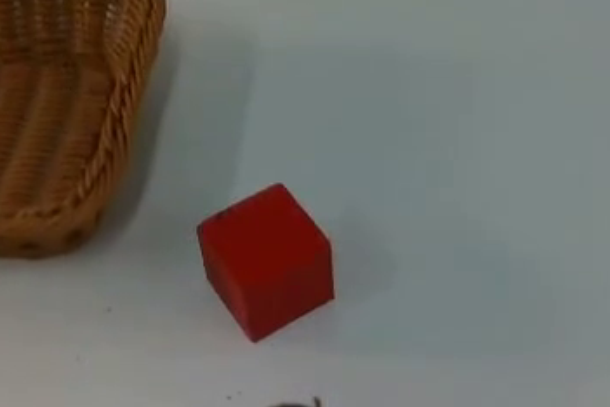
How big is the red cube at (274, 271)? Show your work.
Physical size ≈ 6.5 cm
Edges: (236, 203), (299, 316)
Size in pixels = √((299 - 236)² + (316 - 203)²) = 129 px
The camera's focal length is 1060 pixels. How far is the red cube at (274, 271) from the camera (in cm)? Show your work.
Depth = focal length · physical size / size in pixels = 1060 · 6.5 / 129 = 53.4 cm
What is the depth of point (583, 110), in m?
0.63
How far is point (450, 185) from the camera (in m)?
0.59
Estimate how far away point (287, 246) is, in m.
0.51
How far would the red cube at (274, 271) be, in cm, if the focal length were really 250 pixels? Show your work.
Depth = focal length · physical size / size in pixels = 250 · 6.5 / 129 = 12.6 cm
